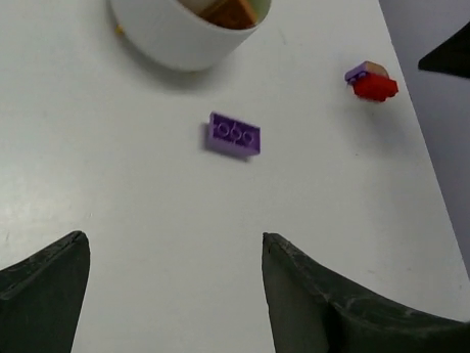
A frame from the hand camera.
Which word, right or left, makes 'the orange brick at column 229, row 10 is not to the ___ of the gripper' false from the camera's view?
Answer:
right
Does a band rising from the image's bottom edge touch the purple brick at column 233, row 136 before it touches the orange brick at column 229, row 10?
Answer:
yes
